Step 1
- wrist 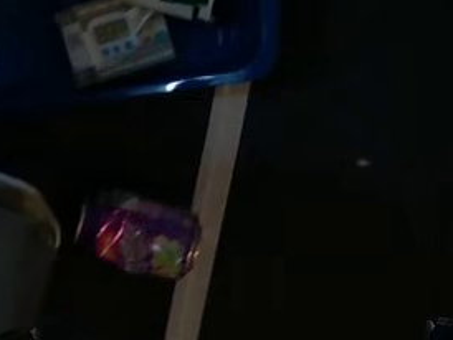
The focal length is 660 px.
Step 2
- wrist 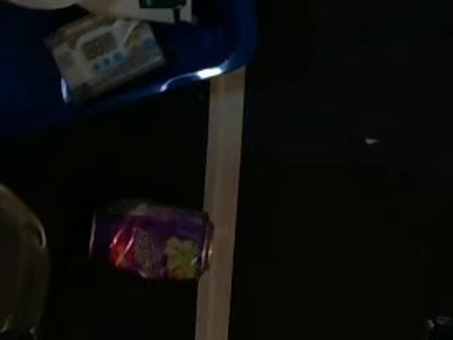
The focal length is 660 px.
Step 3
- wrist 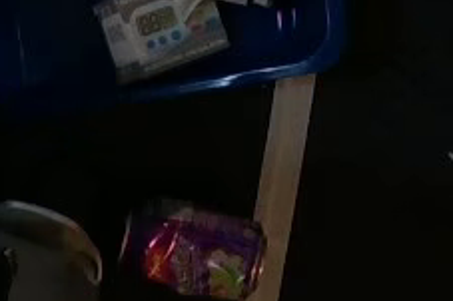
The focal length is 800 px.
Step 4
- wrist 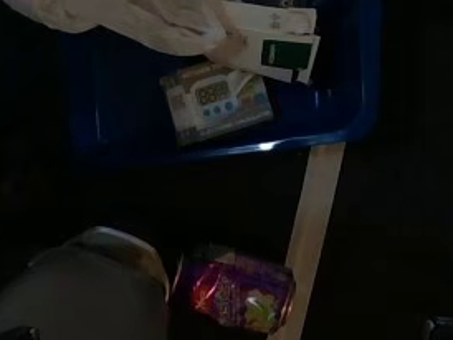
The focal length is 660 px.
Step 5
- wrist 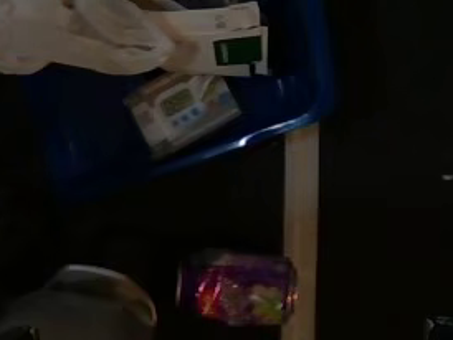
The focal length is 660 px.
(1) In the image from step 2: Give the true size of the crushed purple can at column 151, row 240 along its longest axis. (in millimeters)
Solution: ~103 mm
